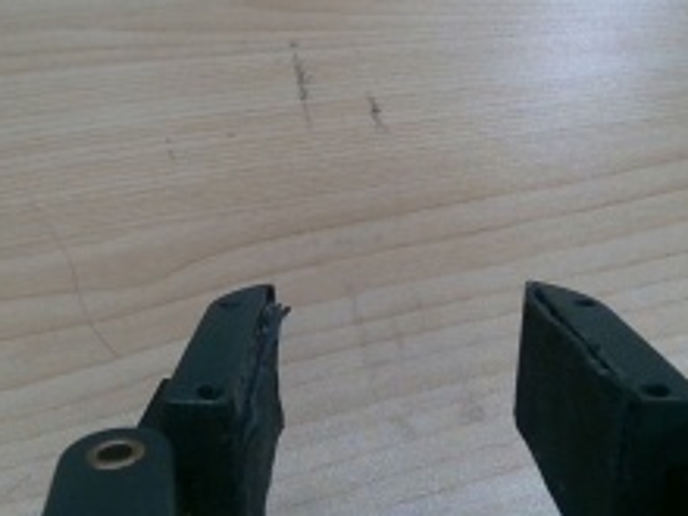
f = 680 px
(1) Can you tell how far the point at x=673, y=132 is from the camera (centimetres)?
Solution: 21.7 cm
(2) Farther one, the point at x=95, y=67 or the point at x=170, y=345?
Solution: the point at x=95, y=67
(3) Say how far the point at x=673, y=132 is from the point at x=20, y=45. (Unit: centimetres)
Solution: 21.9 cm
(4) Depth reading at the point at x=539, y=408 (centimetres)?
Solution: 9.8 cm
